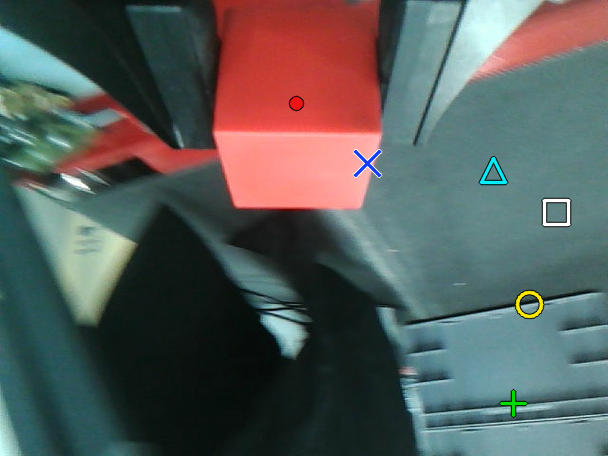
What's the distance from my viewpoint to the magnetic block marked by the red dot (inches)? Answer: 3.7 in.
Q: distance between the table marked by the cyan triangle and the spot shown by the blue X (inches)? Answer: 20.2 in.
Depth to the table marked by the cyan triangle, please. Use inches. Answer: 22.2 in.
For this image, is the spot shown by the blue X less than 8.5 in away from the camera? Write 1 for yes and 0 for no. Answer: 1
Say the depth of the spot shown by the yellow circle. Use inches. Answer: 40.1 in.
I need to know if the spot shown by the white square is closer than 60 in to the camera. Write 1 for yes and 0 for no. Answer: 1
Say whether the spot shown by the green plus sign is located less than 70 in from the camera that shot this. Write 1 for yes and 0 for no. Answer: 1
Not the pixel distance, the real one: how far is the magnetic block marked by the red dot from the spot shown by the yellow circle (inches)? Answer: 41.6 in.
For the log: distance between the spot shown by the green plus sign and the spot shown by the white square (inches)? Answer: 18.3 in.
